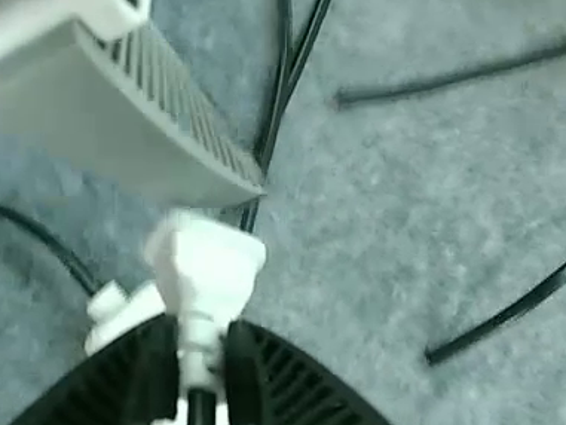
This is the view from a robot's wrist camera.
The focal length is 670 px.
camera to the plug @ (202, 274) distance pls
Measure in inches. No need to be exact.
roughly 5 inches
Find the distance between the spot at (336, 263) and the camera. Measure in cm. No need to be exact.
roughly 24 centimeters
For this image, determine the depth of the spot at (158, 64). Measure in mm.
roughly 107 millimeters
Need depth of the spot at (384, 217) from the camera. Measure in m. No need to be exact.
roughly 0.24 meters
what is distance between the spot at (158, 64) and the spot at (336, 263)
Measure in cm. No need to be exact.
roughly 14 centimeters
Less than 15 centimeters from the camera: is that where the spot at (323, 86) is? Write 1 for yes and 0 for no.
0
